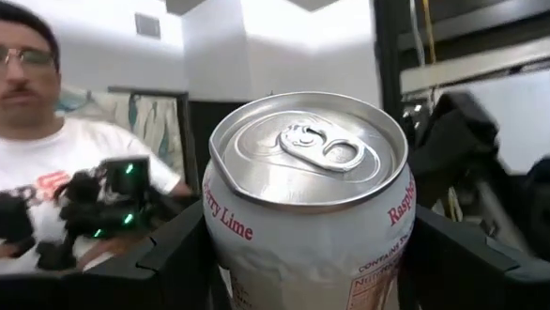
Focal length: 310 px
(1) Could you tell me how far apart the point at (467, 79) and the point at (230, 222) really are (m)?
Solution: 3.485 metres
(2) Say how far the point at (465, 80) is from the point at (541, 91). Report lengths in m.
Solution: 0.608 metres
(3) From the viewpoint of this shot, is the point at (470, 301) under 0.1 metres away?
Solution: Yes
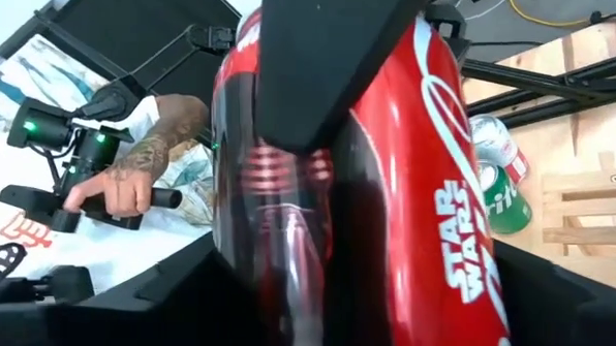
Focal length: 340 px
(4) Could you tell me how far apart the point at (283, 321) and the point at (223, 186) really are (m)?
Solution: 0.033 metres
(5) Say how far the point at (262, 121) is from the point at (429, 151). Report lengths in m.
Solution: 0.035 metres
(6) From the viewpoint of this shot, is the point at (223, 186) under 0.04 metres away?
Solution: No
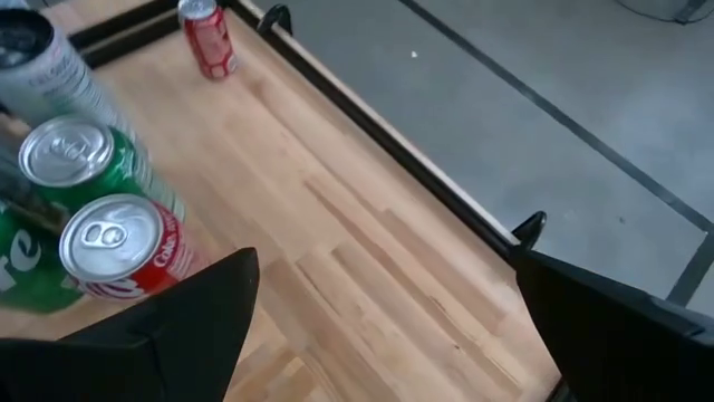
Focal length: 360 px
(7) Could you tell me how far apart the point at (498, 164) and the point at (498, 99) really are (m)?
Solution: 0.395 metres
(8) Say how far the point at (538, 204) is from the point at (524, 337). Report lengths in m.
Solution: 1.213 metres
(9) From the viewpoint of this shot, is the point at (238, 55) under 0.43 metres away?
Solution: No
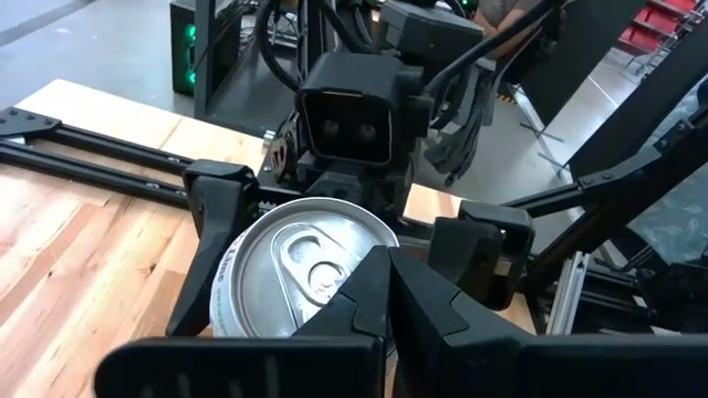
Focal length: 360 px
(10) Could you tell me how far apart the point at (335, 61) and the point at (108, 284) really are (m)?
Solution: 0.341 metres
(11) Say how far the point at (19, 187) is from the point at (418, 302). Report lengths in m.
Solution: 0.519 metres
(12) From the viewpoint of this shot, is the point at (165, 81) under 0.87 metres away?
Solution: No
